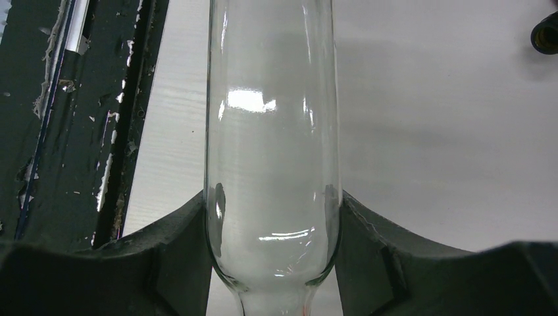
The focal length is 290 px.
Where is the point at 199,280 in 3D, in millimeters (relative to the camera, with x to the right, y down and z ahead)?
(-28, 43, 100)

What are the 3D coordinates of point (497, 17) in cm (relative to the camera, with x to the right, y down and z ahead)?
(19.2, -12.4, 24.6)

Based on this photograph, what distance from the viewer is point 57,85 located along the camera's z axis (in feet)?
0.791

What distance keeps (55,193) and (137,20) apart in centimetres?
16.3

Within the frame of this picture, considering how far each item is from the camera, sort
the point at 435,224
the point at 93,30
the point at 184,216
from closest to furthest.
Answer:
the point at 184,216, the point at 435,224, the point at 93,30

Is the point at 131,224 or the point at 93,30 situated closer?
the point at 131,224

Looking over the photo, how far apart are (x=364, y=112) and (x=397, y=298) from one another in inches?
7.60

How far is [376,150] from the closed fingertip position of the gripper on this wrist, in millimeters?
118

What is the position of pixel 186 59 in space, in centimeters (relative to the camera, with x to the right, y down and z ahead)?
(-7.9, -8.6, 24.6)

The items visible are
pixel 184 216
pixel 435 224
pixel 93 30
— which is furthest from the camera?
pixel 93 30

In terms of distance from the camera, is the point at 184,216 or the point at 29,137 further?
the point at 29,137

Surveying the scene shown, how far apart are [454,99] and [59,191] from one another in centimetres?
33.5

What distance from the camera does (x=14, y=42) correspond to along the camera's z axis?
9.63 inches

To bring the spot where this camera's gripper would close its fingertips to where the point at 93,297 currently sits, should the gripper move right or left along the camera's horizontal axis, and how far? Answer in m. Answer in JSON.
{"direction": "left", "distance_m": 0.030}

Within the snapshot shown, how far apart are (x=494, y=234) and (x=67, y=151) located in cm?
35.2

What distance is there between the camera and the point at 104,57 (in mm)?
246

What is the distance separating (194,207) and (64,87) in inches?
8.47

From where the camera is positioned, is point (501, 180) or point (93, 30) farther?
point (93, 30)

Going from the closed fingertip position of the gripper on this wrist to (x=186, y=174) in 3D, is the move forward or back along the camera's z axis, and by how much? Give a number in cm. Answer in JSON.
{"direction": "forward", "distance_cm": 8.2}

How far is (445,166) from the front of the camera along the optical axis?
0.752ft

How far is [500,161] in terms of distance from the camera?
22.9 cm

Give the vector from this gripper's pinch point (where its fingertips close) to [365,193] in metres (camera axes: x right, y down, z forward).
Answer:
(0.072, 0.011, 0.078)

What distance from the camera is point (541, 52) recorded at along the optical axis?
0.791ft

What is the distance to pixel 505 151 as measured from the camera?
0.230 metres

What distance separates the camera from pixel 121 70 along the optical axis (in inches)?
9.64

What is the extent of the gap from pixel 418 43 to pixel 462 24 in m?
0.043

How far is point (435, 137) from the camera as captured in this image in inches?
9.16
